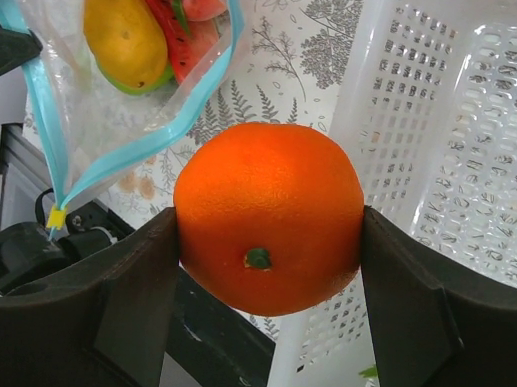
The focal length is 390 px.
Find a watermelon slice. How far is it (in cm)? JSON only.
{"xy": [154, 0], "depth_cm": 33.8}
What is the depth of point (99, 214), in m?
0.524
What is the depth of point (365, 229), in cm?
13.1
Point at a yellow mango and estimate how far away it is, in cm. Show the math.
Position in the image: (124, 30)
Opposite edges: (91, 51), (156, 21)
Size in the image = √((156 − 91)² + (51 − 21)²) = 72 px
Physical size ≈ 5.7 cm
Distance from the camera = focal length × physical size / size in the image = 390 × 5.7 / 72 = 30.9 cm
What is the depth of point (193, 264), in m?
0.133
